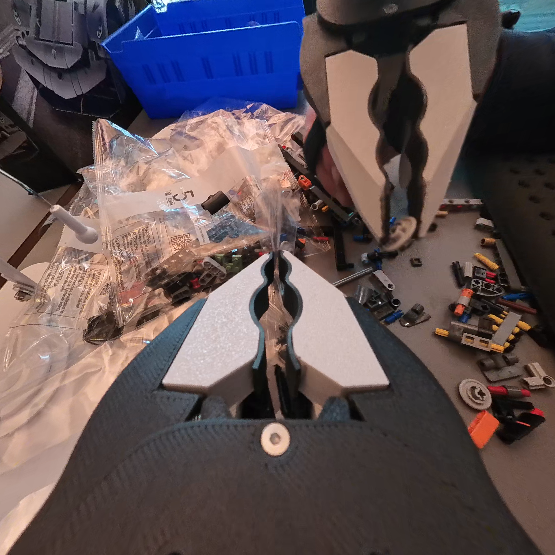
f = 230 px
Q: From where this photo was taken, how far away is point [535, 13]? Answer in mm. Roughly is fine.
A: 2346
Q: Can you tell if the disc at [405, 228] is closer to the camera than the long black beam assembly at [324, 186]? (yes/no)
A: yes
Q: Report the depth value at point [249, 226]. Answer in mm. Roughly is fine.
A: 215
Q: I'd like the distance from the camera to point [142, 41]. Answer in mm. Roughly is fine.
A: 319
Q: State how much farther from the camera point [22, 169] is than point [373, 365]. Answer in mm. Roughly is fine.
A: 235
